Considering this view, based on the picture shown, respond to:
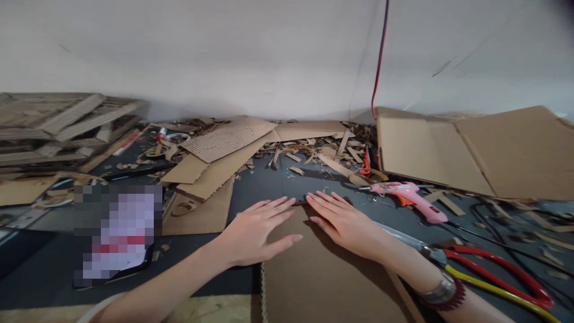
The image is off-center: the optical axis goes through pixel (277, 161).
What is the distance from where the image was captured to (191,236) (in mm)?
237

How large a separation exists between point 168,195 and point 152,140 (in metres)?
0.285

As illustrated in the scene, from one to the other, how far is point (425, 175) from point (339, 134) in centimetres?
25.6

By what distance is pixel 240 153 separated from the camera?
1.195ft

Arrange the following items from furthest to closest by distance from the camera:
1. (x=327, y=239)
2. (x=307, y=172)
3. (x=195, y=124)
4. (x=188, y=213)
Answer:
(x=195, y=124) > (x=307, y=172) > (x=188, y=213) > (x=327, y=239)

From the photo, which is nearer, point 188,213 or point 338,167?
point 188,213

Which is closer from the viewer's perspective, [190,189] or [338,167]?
[190,189]

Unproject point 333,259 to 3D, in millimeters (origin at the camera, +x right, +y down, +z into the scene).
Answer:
(84, 194, 212)

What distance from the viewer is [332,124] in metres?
0.523

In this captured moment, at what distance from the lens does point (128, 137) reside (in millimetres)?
435

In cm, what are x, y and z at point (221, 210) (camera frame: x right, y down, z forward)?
(-10.6, 12.6, 27.0)

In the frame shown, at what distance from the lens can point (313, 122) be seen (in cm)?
53.2

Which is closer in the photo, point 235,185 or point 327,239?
point 327,239

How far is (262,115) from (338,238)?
50.4 centimetres

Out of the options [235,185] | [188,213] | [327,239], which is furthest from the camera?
[235,185]

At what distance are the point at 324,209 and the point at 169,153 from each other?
1.331 ft

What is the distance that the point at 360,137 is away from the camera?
1.571 feet

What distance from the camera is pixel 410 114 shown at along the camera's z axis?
1.524 feet

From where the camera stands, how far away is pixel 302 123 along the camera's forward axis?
514mm

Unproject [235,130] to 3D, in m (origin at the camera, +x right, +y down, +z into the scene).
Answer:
(-0.132, -0.127, 0.446)

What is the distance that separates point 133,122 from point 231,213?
0.525m

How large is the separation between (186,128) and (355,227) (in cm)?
56.6

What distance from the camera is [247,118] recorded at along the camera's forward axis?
49.5cm
